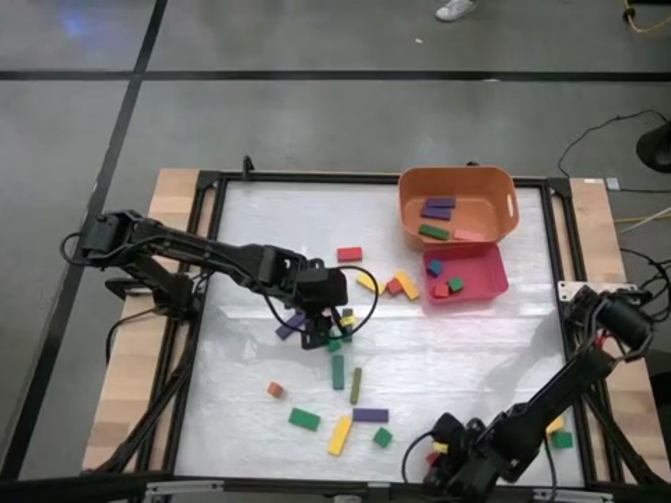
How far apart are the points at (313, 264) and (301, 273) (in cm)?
14.6
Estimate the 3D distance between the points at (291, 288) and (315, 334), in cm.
13.9
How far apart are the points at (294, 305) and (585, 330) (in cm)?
48.3
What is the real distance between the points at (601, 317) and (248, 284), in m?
0.552
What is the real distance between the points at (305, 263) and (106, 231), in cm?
35.5
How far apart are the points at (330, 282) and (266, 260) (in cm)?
11.0
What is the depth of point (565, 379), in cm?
66.3
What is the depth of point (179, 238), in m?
0.679
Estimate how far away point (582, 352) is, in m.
0.648
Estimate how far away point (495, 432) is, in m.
0.713
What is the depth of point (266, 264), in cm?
71.5
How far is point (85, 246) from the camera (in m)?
0.670
